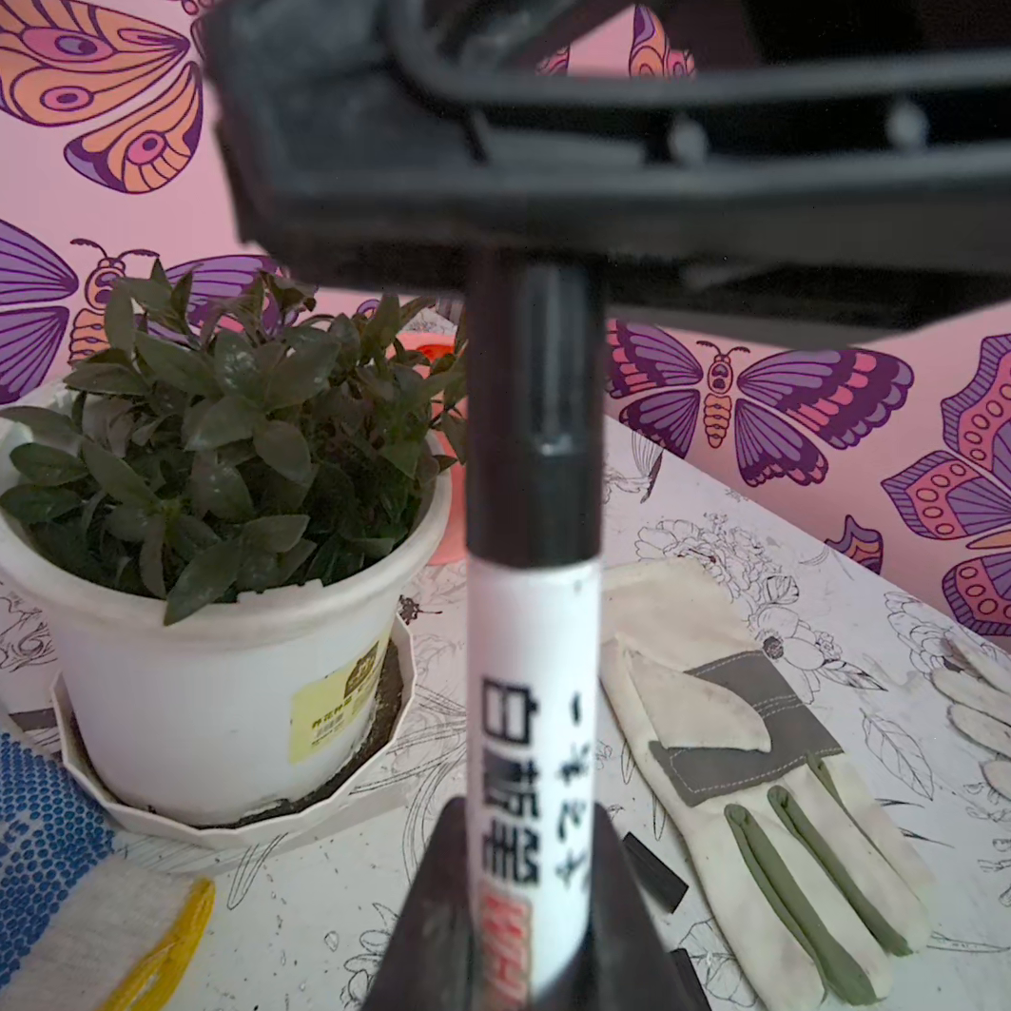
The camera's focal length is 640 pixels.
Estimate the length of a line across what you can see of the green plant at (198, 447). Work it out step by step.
Physical size ≈ 14.9 cm
Opposite edges: (32, 432), (444, 470)
Size in the image = √((444 - 32)² + (470 - 432)²) = 414 px
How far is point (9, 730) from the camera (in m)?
0.284
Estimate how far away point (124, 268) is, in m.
0.493
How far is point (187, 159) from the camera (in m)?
0.494
